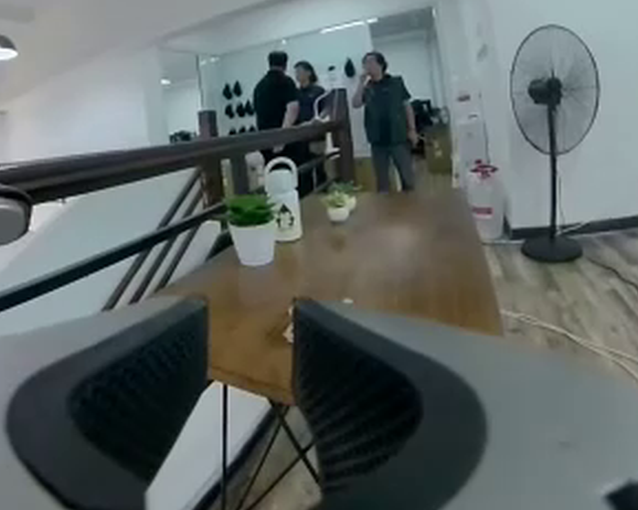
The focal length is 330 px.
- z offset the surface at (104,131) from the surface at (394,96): 0.78 m
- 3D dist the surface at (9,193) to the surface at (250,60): 4.98 m
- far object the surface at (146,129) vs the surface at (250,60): the surface at (250,60)
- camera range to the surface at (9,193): 0.15 m
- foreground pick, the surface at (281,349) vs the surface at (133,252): the surface at (281,349)
